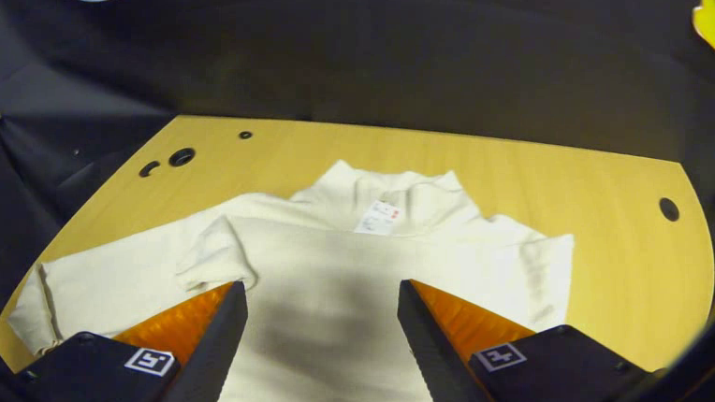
How far does the camera sit from the spot at (533, 275)? 27.0 centimeters
Does the spot at (319, 39) lie beyond 60 centimeters of the camera? (yes/no) no
Estimate depth: the spot at (316, 6). 26.6 centimeters
Tell me how far into the scene the spot at (153, 311) sits, measured from the camera. 27.1 centimeters
